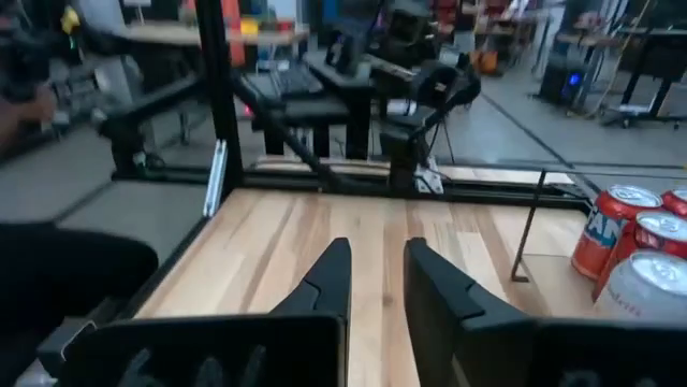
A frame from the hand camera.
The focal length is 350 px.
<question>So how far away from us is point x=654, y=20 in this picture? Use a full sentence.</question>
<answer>The camera sees point x=654, y=20 at a depth of 3486 mm.</answer>
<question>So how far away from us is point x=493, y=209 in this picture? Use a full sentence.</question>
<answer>The camera sees point x=493, y=209 at a depth of 702 mm.</answer>
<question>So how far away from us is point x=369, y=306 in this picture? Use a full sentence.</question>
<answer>The camera sees point x=369, y=306 at a depth of 478 mm.</answer>
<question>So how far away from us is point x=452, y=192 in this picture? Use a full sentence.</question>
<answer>The camera sees point x=452, y=192 at a depth of 723 mm.</answer>
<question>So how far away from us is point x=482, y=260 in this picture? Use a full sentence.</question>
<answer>The camera sees point x=482, y=260 at a depth of 560 mm.</answer>
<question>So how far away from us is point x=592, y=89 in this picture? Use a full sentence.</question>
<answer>The camera sees point x=592, y=89 at a depth of 3974 mm.</answer>
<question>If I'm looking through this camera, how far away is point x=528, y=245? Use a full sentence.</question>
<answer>The camera is separated from point x=528, y=245 by 591 mm.</answer>
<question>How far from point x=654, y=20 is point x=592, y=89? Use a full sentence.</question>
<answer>Going straight from point x=592, y=89 to point x=654, y=20 covers 778 mm.</answer>
